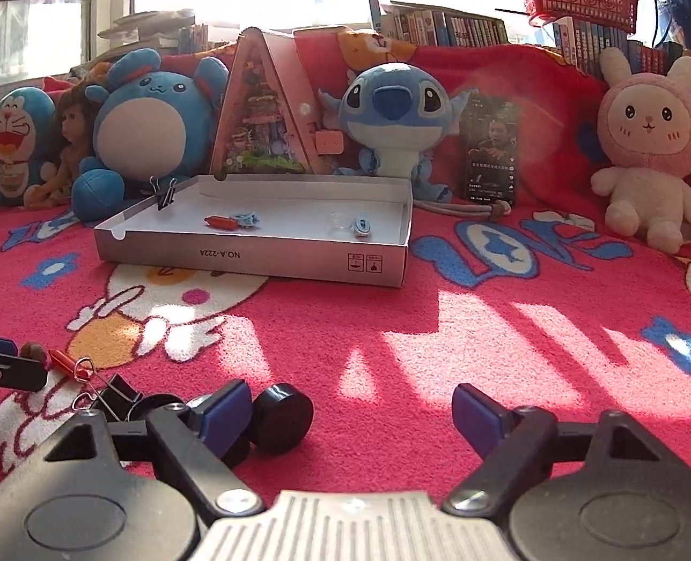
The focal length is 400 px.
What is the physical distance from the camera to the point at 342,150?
532 millimetres

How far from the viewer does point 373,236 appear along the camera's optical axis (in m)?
0.402

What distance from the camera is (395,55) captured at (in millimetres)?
539

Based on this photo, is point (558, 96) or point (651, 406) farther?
point (558, 96)

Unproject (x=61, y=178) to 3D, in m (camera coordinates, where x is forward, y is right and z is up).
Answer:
(0.581, -0.521, 0.189)

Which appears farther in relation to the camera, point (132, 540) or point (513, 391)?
point (513, 391)

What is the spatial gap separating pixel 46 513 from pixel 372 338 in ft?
0.734

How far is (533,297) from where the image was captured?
296 millimetres

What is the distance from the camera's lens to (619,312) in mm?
273

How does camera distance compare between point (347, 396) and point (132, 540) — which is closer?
point (132, 540)

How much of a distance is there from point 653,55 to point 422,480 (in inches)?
28.08

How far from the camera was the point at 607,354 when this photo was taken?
22.7cm

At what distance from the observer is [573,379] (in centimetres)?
20.7

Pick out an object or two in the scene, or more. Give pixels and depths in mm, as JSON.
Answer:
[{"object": "phone", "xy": [492, 150], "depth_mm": 526}, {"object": "binder clip", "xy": [116, 394], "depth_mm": 185}, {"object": "black caps", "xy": [282, 418], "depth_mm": 166}, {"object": "Stitch plush", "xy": [392, 115], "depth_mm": 459}]

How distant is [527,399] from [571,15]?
2.032 feet

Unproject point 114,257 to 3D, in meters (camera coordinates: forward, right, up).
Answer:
(0.346, -0.227, 0.024)

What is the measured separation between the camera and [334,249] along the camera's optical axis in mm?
305

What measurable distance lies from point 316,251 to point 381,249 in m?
0.050
